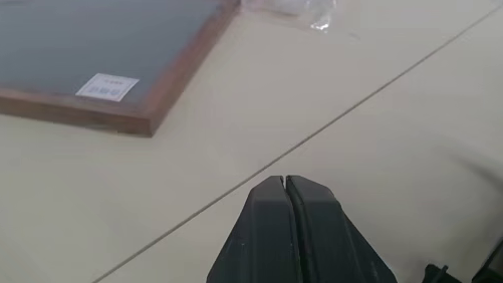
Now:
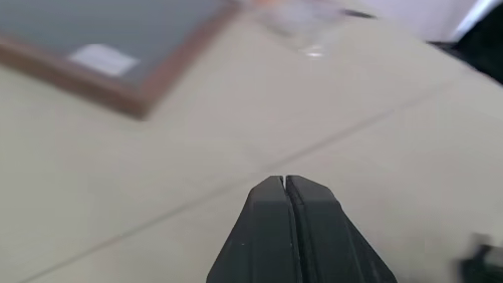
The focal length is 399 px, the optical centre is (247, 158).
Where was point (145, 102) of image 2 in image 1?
[151, 119]
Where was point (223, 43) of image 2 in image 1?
[226, 41]
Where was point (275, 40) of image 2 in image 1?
[280, 24]
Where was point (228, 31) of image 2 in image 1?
[230, 28]
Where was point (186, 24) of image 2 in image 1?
[184, 33]
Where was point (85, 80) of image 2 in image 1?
[90, 112]
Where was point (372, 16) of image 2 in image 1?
out of view
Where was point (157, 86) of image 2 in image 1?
[160, 100]
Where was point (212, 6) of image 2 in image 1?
[210, 8]
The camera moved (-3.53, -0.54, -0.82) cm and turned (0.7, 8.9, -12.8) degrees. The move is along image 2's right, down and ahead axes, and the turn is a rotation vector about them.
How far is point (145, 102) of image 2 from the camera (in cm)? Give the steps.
Same point in image 1: (151, 119)
Lens distortion: small
Corrected for the turn = (151, 119) rotated by (-0.7, -8.9, 12.8) degrees = (94, 94)
Shift in x = 94 − 145 = -51 px
Pixels from centre = 94 − 247 = -153 px
Depth = (focal length × move right − pixels from centre × move ahead) / shift = (399 × (-3.53) − (-153) × (-0.82)) / (-51) = (-1408.47 − 125.46) / (-51) = -1533.93 / (-51) = 30.1 cm
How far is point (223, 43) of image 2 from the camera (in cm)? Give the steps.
Same point in image 1: (226, 41)
Lens distortion: small
Corrected for the turn = (226, 41) rotated by (-0.7, -8.9, 12.8) degrees = (190, 36)
Shift in x = 190 − 223 = -33 px
Pixels from centre = 190 − 247 = -57 px
Depth = (focal length × move right − pixels from centre × move ahead) / shift = (399 × (-3.53) − (-57) × (-0.82)) / (-33) = (-1408.47 − 46.74) / (-33) = -1455.21 / (-33) = 44.1 cm
